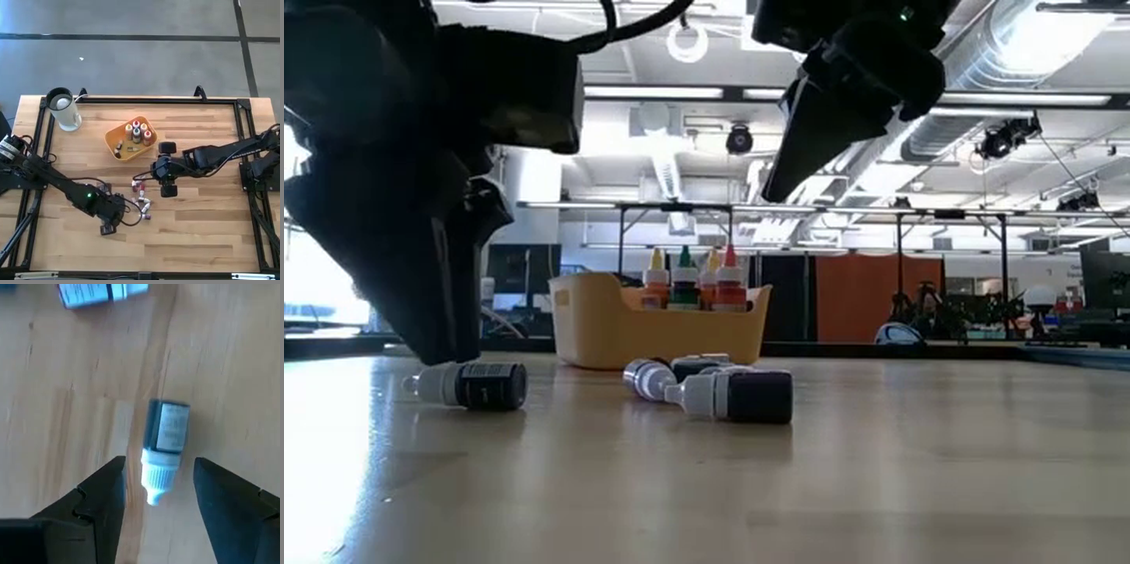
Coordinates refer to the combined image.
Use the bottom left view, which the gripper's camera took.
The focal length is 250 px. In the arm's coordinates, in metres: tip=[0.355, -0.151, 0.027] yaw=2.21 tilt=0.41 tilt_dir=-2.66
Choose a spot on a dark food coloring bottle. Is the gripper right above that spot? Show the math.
Dark food coloring bottle: at (167, 427)
Spot straight below the gripper: (164, 469)
Gap right in the image: about 0.001 m
Gap up in the image: about 0.018 m
Image right, in the arm's axes = (cos(yaw), sin(yaw)) = (cos(2.21), sin(2.21)) = (-0.597, 0.803)
Image up, in the arm's axes = (-sin(yaw), cos(yaw)) = (-0.803, -0.597)
Move = gap right * image right + gap up * image up = 0.001 * (-0.597, 0.803) + 0.018 * (-0.803, -0.597) = (-0.015, -0.010) m
New position = tip + move = (0.355, -0.151) + (-0.015, -0.010) = (0.340, -0.161) m
Distance to move = sqrt((-0.015)^2 + (-0.010)^2) = 0.018 m
Lined up (within 0.02 m)? 0.018 < 0.02, so yes
